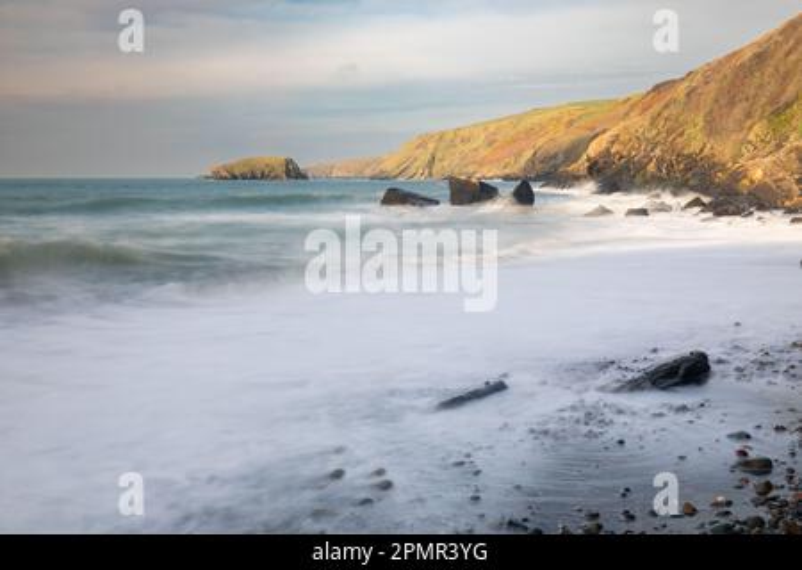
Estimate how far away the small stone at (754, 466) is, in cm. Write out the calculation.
Edge pixels: (735, 466), (773, 465)
True span ≈ 24.4 cm
Span in the image = sqrt((773 - 735)^2 + (466 - 465)^2) = 38 px
Focal length ≈ 750 px
Depth = focal length * true span / span in the image = 750 * 24.4 / 38 = 481.6 cm
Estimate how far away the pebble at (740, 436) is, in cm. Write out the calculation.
Edge pixels: (726, 436), (751, 435)
True span ≈ 18.1 cm
Span in the image = sqrt((751 - 726)^2 + (436 - 435)^2) = 25 px
Depth = focal length * true span / span in the image = 750 * 18.1 / 25 = 543.0 cm
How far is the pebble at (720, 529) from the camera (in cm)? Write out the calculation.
Edge pixels: (710, 529), (734, 528)
True span ≈ 13.0 cm
Span in the image = sqrt((734 - 710)^2 + (529 - 528)^2) = 24 px
Depth = focal length * true span / span in the image = 750 * 13.0 / 24 = 406.2 cm
